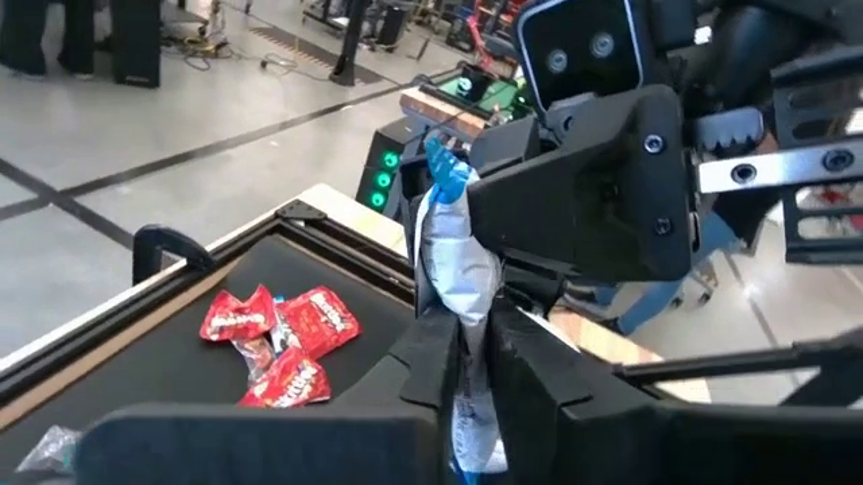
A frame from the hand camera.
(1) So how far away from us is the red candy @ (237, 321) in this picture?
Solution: 0.483 m
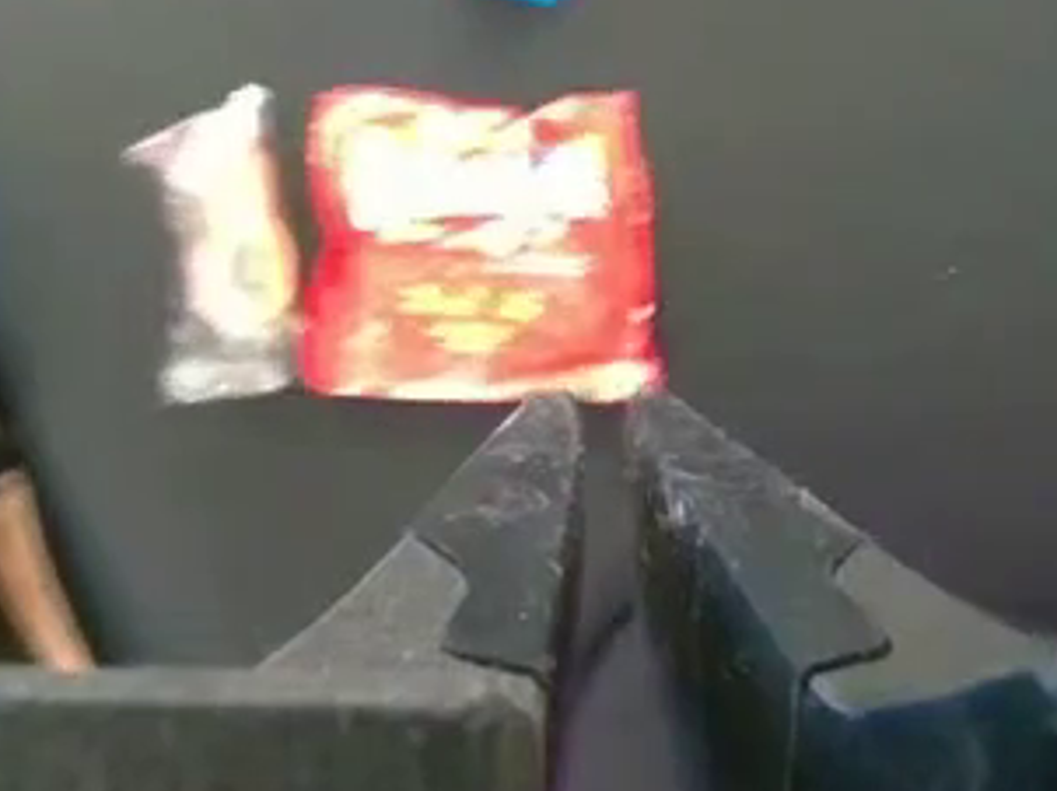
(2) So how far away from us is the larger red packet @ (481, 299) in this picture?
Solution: 0.273 m
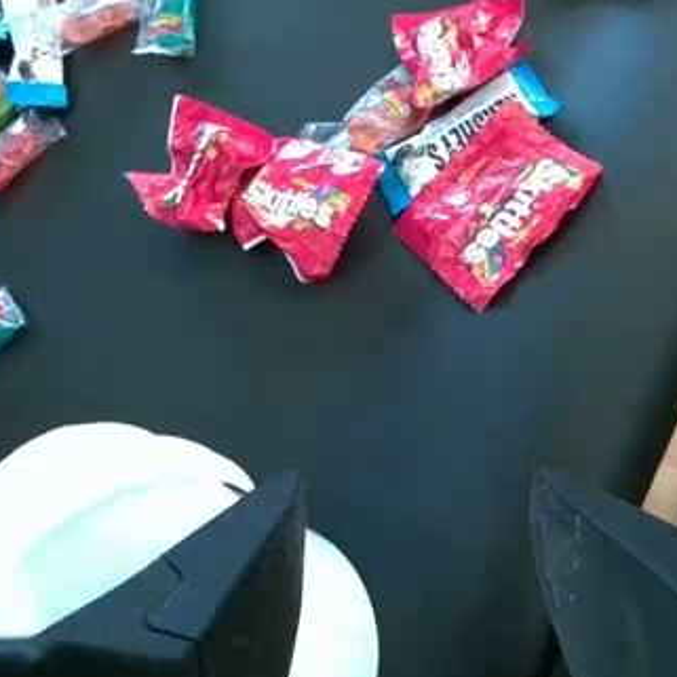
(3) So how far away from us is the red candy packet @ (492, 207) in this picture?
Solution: 0.313 m
